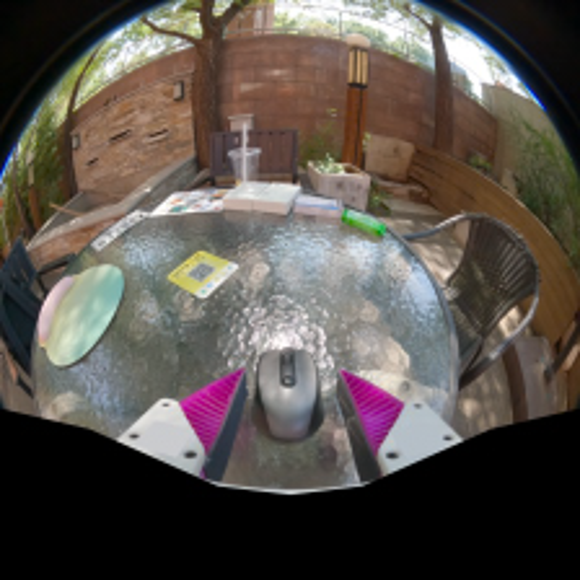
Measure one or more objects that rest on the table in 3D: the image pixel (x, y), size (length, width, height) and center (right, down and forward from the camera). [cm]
- gray computer mouse: [286, 381], [7.9, 5.1, 3.6], [-0.2, 9.3, 18.4] cm

